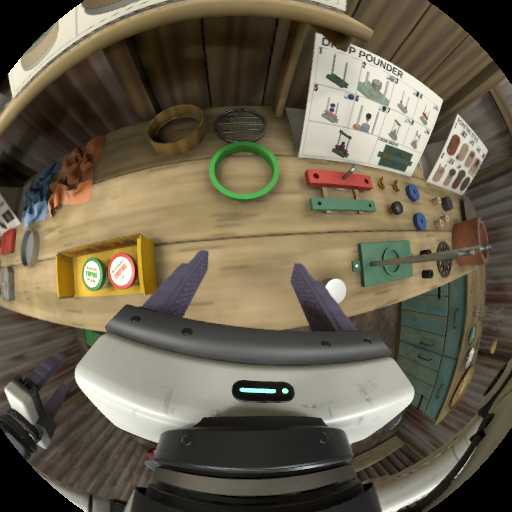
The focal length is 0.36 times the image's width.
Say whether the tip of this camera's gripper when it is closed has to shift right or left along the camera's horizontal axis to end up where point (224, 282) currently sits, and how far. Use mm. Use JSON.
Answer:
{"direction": "left", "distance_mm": 55}

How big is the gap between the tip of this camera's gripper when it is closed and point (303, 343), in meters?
0.14

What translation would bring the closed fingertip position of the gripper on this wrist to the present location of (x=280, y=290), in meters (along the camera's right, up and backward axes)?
(0.054, -0.056, -0.151)

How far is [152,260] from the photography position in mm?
327

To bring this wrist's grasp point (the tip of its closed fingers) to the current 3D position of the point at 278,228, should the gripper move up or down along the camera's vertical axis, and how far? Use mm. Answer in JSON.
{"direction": "up", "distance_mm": 68}

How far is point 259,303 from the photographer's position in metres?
0.35

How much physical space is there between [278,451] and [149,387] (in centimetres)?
3.8

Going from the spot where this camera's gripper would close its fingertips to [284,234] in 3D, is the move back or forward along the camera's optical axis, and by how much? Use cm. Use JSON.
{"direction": "forward", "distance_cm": 16.9}

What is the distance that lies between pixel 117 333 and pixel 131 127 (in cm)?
60.1

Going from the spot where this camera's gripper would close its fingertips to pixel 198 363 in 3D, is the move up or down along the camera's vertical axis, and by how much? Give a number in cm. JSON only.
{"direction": "down", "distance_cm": 2.3}

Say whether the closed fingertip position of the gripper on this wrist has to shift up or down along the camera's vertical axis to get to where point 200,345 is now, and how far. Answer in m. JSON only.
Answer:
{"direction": "down", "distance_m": 0.021}

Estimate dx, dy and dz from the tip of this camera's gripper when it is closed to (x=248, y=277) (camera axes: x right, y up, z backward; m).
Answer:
(-0.008, -0.029, -0.148)

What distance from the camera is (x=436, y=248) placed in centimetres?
41.7

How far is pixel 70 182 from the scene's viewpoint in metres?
0.31

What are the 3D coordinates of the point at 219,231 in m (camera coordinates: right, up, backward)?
(-0.072, 0.048, -0.360)

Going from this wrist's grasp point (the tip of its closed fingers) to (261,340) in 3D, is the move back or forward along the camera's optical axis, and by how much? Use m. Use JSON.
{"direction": "back", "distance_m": 0.139}

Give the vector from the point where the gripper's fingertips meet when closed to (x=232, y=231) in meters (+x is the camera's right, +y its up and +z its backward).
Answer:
(-0.040, 0.061, -0.154)

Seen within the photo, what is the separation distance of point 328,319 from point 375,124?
0.47 meters

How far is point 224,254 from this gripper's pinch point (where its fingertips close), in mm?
159

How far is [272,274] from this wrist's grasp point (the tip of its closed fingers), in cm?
15.9
